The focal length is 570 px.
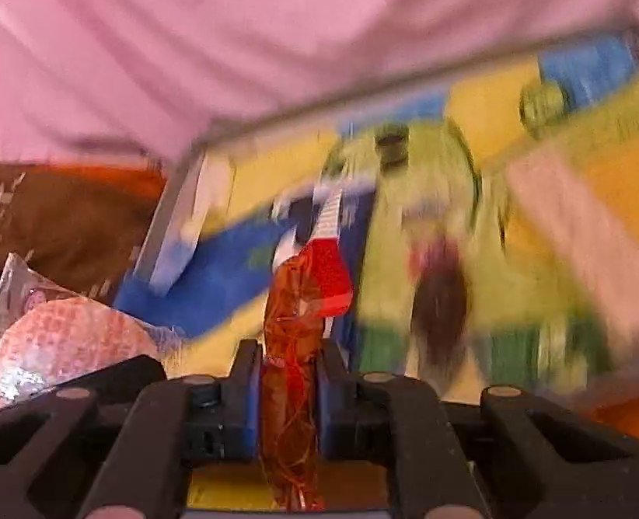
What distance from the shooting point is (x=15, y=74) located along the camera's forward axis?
45.8 centimetres

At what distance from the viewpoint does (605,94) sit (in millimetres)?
325

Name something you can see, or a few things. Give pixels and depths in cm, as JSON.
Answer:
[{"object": "red snack", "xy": [295, 374], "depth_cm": 12.5}]

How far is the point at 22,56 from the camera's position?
44.3 cm

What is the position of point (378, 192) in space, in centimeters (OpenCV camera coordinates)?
(3.8, -4.3, 36.6)

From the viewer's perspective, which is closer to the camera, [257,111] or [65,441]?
[65,441]

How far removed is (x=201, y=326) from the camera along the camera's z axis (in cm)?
35.5

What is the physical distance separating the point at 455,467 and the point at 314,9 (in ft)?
1.212

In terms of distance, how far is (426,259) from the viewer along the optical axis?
30.9cm

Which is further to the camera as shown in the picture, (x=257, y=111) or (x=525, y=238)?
(x=257, y=111)

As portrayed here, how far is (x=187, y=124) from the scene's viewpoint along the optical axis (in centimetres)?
45.5

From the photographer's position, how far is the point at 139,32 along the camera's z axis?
41.9 cm

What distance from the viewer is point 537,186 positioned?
0.888 ft

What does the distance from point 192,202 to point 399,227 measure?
0.175m

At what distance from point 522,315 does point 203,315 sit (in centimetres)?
19.9

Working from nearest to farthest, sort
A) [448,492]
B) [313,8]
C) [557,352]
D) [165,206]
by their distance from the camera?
[448,492] < [557,352] < [313,8] < [165,206]

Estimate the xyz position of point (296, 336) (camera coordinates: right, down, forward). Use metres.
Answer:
(-0.005, 0.018, 0.132)

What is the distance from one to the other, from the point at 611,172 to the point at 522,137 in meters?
0.067
